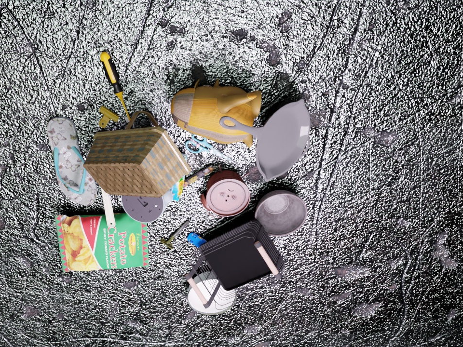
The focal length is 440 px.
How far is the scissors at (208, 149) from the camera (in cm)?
118.0
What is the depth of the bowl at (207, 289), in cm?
139.0
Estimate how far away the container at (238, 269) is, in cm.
120.8
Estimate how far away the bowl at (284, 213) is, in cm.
124.6
